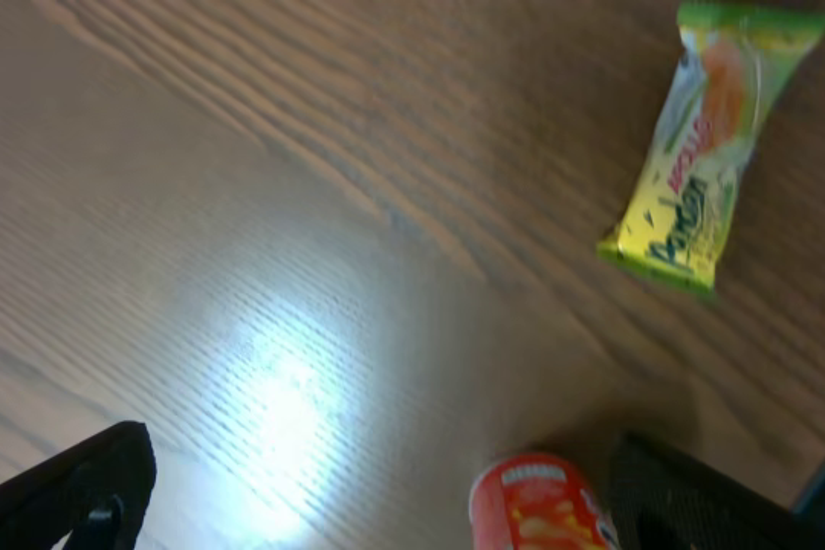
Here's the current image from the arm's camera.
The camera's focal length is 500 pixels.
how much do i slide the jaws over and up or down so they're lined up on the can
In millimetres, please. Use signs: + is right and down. [+70, +117]
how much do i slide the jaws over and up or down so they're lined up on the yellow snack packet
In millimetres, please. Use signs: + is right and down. [+157, -69]
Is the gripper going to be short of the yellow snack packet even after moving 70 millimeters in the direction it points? yep
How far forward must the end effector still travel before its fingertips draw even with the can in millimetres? 78
